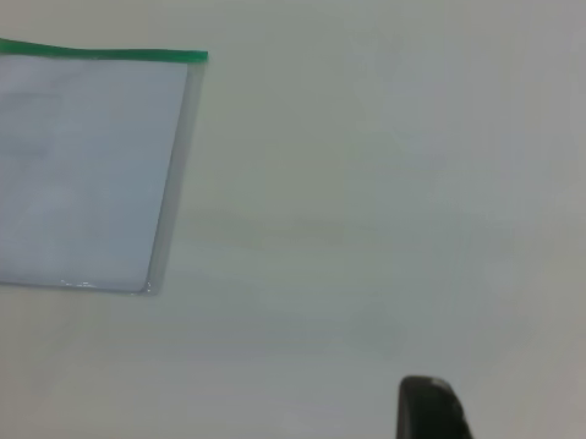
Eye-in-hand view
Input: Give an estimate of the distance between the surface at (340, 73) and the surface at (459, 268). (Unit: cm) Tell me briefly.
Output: The distance is about 18.5 cm.
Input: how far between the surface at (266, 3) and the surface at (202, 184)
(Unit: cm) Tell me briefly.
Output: Roughly 18.8 cm in a straight line.
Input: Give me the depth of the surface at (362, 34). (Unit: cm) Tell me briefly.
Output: The depth is 60.3 cm.
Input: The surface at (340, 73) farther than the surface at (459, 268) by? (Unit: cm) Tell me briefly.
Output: Something like 9.1 cm.
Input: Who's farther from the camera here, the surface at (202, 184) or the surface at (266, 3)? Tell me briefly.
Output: The surface at (266, 3) is deeper.
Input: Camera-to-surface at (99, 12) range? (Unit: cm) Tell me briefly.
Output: Depth: 62.2 cm.
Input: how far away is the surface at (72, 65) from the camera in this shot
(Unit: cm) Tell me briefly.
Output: Looks like 59.1 cm.
